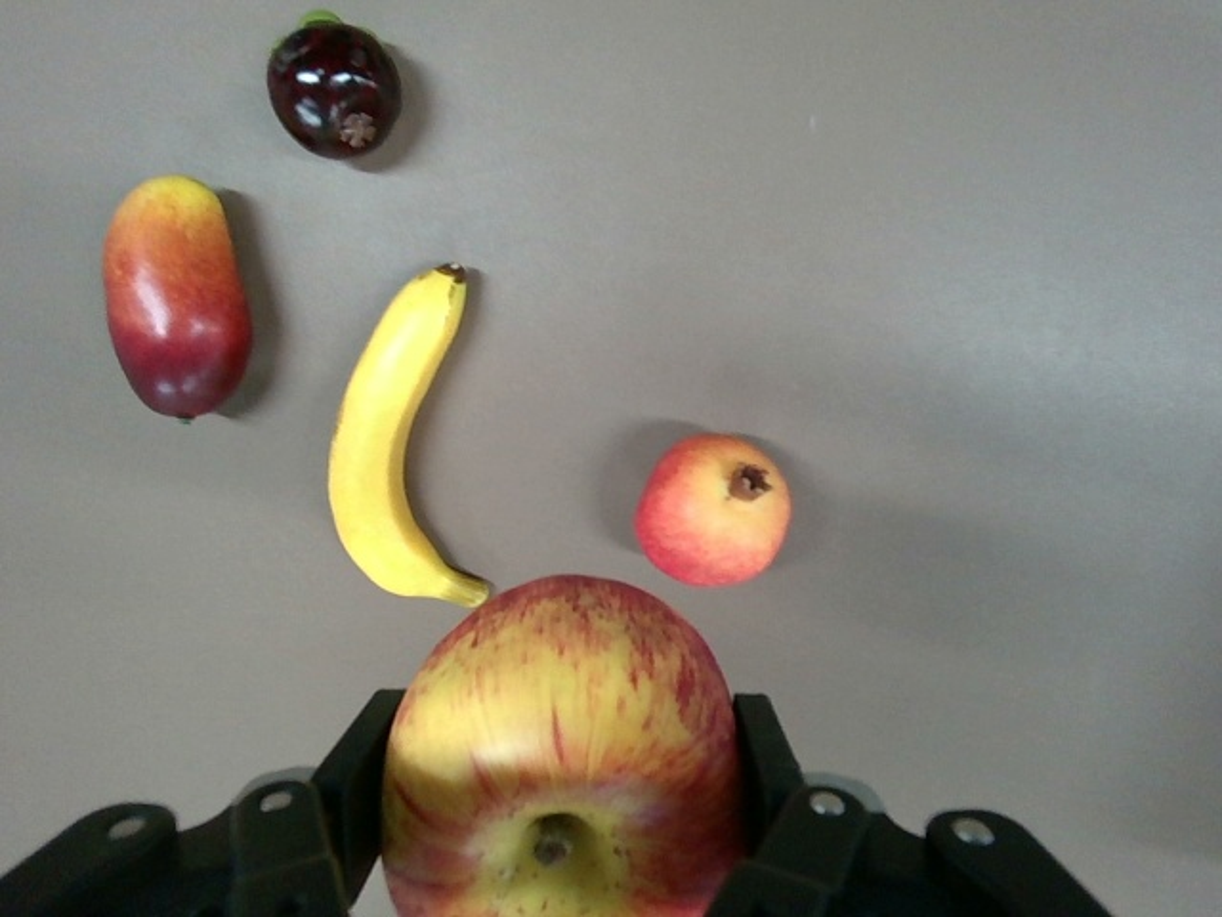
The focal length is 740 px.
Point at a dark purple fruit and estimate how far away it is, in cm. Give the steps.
Location: (333, 77)
Edge pixels: (292, 134), (379, 42)
Apparent span = sqrt((379 - 292)^2 + (134 - 42)^2) = 127 px
True span ≈ 5.9 cm
Distance = focal length * true span / apparent span = 740 * 5.9 / 127 = 34.4 cm
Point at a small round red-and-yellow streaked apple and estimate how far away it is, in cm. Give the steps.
Location: (562, 753)
Edge pixels: (388, 746), (736, 746)
Apparent span = 736 - 388 = 348 px
True span ≈ 6.2 cm
Distance = focal length * true span / apparent span = 740 * 6.2 / 348 = 13.2 cm
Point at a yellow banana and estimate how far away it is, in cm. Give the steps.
Location: (384, 539)
Edge pixels: (391, 305), (412, 594)
Apparent span = sqrt((412 - 391)^2 + (594 - 305)^2) = 290 px
True span ≈ 16.0 cm
Distance = focal length * true span / apparent span = 740 * 16.0 / 290 = 40.8 cm
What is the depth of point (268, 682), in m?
0.465
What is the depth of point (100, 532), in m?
0.447
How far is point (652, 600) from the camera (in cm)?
15.2
